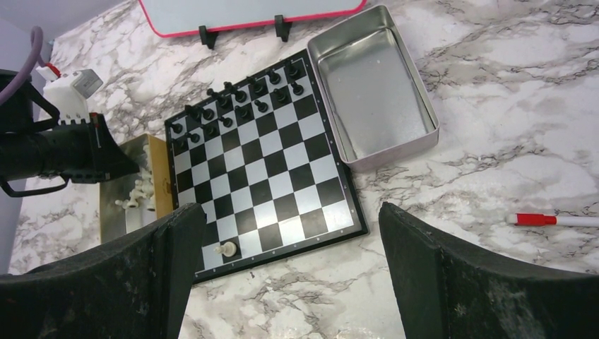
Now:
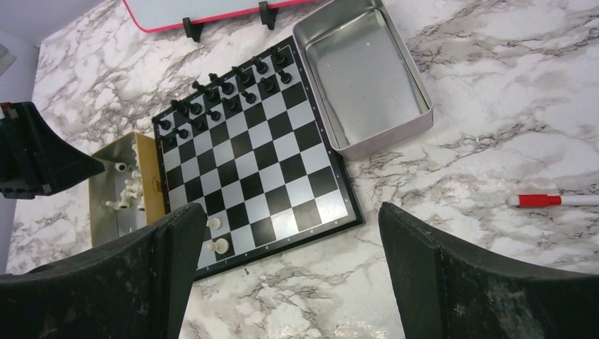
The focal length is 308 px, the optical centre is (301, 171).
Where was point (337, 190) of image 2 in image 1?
[344, 200]
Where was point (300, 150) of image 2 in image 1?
[309, 160]
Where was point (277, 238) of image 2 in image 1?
[284, 244]
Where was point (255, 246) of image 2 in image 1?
[262, 251]
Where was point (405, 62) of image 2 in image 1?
[413, 81]
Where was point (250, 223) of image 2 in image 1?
[258, 228]
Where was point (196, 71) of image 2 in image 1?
[209, 77]
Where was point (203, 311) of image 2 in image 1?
[207, 311]
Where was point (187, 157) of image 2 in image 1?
[198, 160]
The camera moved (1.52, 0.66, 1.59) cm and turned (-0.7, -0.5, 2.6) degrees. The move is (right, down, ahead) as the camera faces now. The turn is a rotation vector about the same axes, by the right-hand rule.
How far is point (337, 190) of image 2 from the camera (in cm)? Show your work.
In image 1: (344, 200)
Lens distortion: small
Corrected for the turn = (344, 200) rotated by (0.7, 0.5, -2.6) degrees = (348, 194)
Disparity in x = 348 - 337 = 11 px
Pixels from centre = 348 - 301 = 47 px
Depth = (focal length * move right - pixels from centre * move ahead) / disparity = (308 * 1.52 - 47 * 1.59) / 11 = (468.16 - 74.73) / 11 = 393.43 / 11 = 35.8 cm
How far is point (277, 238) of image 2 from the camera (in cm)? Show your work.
In image 1: (284, 244)
Lens distortion: small
Corrected for the turn = (284, 244) rotated by (0.7, 0.5, -2.6) degrees = (290, 241)
Disparity in x = 290 - 277 = 13 px
Pixels from centre = 290 - 301 = -11 px
Depth = (focal length * move right - pixels from centre * move ahead) / disparity = (308 * 1.52 - (-11) * 1.59) / 13 = (468.16 - (-17.49)) / 13 = 485.65 / 13 = 37.4 cm
